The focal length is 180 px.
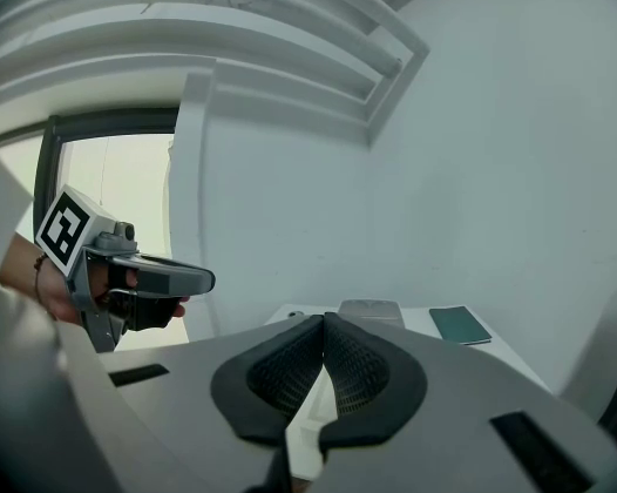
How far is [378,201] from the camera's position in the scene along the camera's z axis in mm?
978

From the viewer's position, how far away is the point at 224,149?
2.095 feet

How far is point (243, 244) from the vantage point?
724 millimetres

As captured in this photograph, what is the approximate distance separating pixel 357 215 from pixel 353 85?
0.877 meters

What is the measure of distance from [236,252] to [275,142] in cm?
51.7

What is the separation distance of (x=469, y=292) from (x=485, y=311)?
105mm

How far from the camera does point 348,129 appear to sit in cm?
90.3

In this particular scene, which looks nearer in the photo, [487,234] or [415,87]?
[487,234]

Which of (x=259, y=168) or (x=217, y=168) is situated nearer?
(x=217, y=168)

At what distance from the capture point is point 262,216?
74.5cm

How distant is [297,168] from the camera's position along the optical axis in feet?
2.594

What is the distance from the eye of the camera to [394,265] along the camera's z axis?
0.926 metres

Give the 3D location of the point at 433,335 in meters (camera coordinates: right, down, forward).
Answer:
(0.379, 0.289, 0.452)

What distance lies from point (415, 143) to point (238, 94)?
2.924 feet

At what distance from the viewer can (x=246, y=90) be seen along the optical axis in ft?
2.072

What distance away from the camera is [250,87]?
63.5 centimetres

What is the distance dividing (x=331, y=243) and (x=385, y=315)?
49.2cm

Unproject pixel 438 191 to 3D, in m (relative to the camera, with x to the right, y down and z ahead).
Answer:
(0.583, -0.237, 0.649)

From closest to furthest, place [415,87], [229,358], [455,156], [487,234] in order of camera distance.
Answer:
[229,358]
[487,234]
[455,156]
[415,87]

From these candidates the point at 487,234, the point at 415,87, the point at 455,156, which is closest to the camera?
the point at 487,234

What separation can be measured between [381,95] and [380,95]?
0.036ft

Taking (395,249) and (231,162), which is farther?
(395,249)

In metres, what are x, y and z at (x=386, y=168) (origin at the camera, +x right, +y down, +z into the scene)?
(0.441, -0.442, 0.885)
